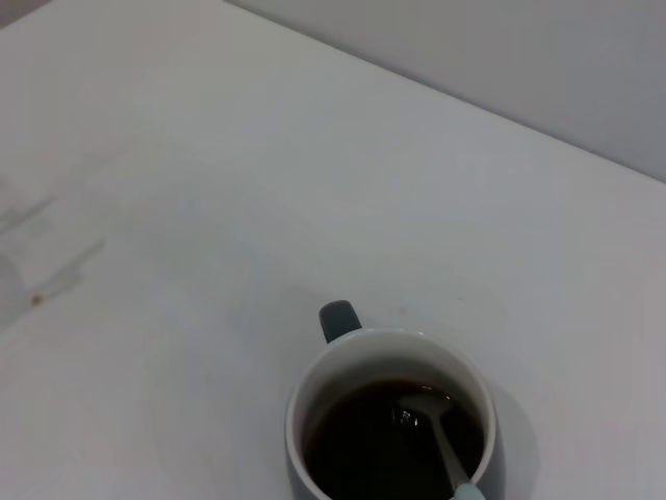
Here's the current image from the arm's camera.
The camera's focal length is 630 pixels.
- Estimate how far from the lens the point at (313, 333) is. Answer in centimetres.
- 36.2 cm
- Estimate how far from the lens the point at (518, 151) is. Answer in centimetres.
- 43.4 cm
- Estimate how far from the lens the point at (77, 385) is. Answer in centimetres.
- 35.9 cm
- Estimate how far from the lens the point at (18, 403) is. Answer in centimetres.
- 35.6 cm
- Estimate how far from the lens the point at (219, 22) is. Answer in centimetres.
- 58.1 cm
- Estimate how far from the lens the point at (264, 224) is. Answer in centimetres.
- 41.9 cm
